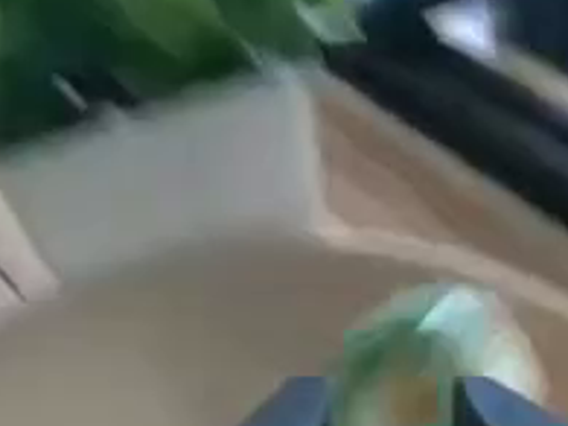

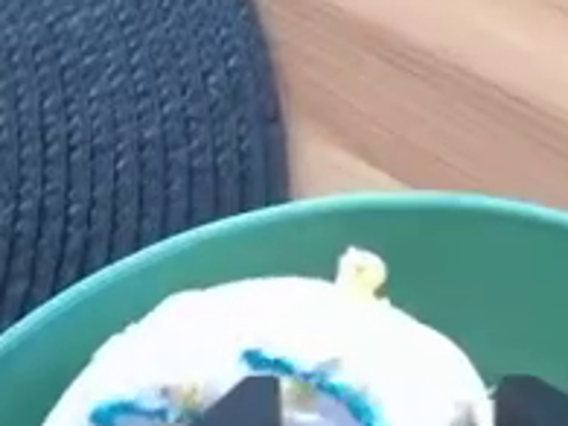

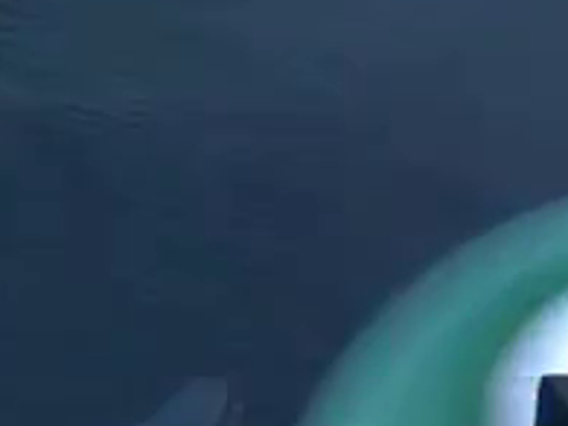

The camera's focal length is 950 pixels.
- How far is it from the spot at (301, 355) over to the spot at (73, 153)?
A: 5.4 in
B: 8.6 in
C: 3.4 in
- C
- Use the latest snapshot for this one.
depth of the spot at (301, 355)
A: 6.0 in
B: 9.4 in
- B
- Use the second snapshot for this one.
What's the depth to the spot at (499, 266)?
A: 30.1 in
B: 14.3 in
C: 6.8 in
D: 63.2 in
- C
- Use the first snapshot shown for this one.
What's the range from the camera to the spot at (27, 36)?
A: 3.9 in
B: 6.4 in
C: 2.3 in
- B
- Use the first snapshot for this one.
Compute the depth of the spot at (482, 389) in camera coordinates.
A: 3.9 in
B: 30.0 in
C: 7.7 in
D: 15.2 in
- A
